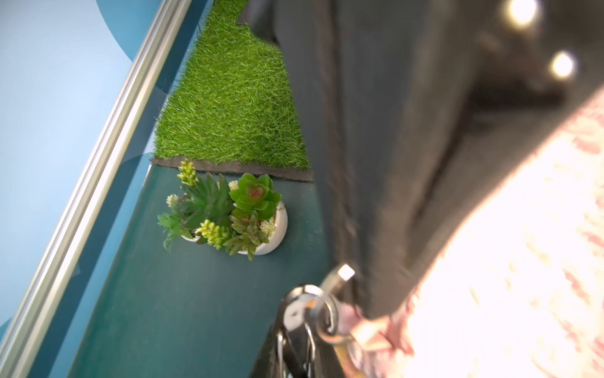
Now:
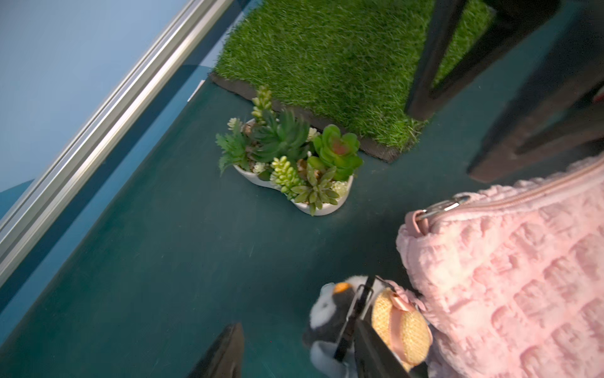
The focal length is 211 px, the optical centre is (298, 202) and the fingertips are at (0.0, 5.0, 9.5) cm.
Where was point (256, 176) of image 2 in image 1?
[198, 241]
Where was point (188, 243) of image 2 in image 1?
[165, 321]
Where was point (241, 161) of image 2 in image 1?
[183, 232]
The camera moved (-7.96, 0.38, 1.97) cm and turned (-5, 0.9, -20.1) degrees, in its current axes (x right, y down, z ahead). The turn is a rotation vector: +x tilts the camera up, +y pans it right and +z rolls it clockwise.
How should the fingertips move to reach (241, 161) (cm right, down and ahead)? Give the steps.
Same point in image 1: (183, 232)
Lens distortion: small
Corrected for the turn = (183, 232) rotated by (5, -0.9, 20.1) degrees = (179, 172)
Parallax in x = 179 - 241 = -62 px
Pixels from centre = 179 - 298 = -119 px
Depth = (focal length · move right - pixels from centre · move ahead) / parallax = (211 · (-7.96) - (-119) · 1.97) / (-62) = (-1679.56 - (-234.43)) / (-62) = -1445.13 / (-62) = 23.3 cm
Right of the camera ≈ -6.3 cm
Down from the camera ≈ -4.3 cm
Offset = (right, down, depth) - fingertips = (-6.3, -4.3, 23.3) - (0.0, 5.0, 9.5) = (-6.3, -9.3, 13.8) cm
Would the fingertips close on that exact spot? no
